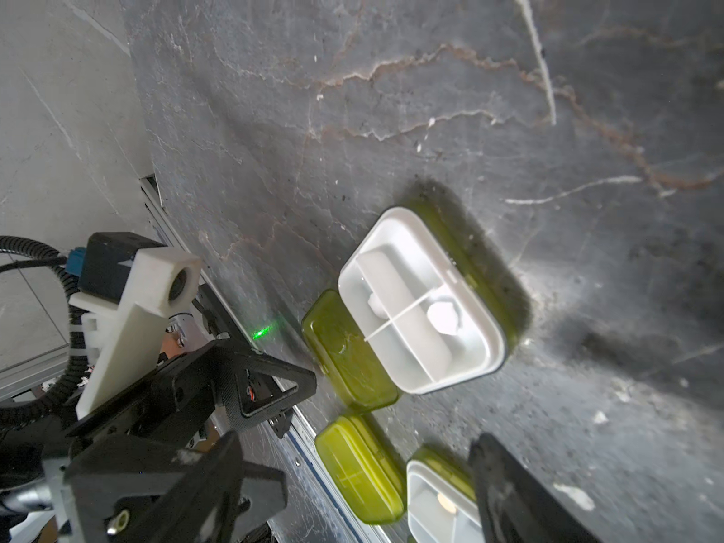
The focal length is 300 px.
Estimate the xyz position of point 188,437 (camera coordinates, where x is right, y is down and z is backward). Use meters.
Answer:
(-0.113, 0.102, -0.199)

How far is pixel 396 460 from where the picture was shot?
207 millimetres

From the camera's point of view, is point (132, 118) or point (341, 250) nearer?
point (341, 250)

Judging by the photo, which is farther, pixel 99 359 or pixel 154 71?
pixel 154 71

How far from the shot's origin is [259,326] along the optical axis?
0.311 metres

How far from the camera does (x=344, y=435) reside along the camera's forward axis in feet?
0.688

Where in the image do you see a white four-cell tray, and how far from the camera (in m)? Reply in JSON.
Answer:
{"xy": [422, 305], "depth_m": 0.122}

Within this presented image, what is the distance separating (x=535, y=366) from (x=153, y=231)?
23.04 inches

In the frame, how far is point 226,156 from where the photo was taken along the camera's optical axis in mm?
239

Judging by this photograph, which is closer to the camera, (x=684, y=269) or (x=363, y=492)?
(x=684, y=269)

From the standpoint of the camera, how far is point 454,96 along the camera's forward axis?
0.338 feet

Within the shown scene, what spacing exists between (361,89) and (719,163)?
0.112 m

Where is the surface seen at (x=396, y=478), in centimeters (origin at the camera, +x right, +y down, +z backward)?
(2.3, 12.7, -20.0)

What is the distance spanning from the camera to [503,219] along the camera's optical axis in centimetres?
10.5

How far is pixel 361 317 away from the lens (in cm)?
14.9

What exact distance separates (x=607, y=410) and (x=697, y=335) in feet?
0.117

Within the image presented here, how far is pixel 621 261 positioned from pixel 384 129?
93 mm

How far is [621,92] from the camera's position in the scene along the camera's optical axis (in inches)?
2.96
